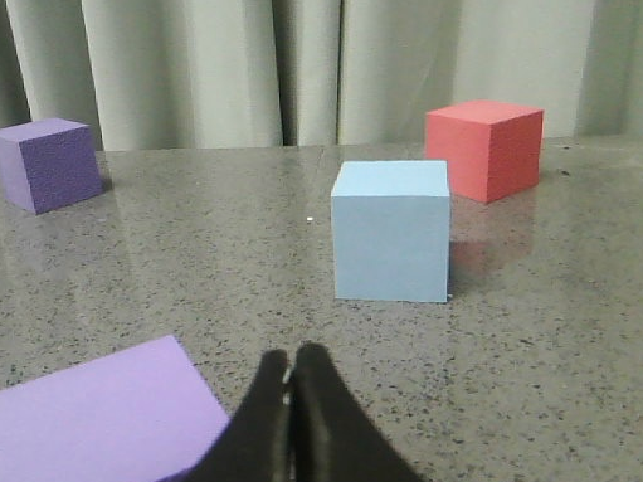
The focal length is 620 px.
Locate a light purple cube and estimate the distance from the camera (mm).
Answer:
[89,442], 159 mm

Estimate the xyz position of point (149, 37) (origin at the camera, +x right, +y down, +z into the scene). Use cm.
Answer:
(-17.9, -21.1, 63.2)

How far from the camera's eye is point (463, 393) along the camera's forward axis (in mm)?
265

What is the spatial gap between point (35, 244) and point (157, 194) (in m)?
0.11

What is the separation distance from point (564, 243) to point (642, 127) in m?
0.31

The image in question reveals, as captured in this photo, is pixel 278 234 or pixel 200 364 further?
pixel 278 234

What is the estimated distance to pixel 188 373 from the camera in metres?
0.18

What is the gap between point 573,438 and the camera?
0.783ft

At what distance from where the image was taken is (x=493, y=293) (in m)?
0.34

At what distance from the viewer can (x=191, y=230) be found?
1.444 ft

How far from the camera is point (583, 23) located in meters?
0.56

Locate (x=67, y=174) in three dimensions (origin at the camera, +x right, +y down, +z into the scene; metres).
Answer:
(-0.207, -0.054, 0.496)

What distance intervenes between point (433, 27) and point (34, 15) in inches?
15.85

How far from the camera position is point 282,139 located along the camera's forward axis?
25.60 inches

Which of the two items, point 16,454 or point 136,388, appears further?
point 136,388

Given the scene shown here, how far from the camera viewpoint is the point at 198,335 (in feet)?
1.03

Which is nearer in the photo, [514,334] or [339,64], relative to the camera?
[514,334]

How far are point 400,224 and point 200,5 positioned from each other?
1.294 ft
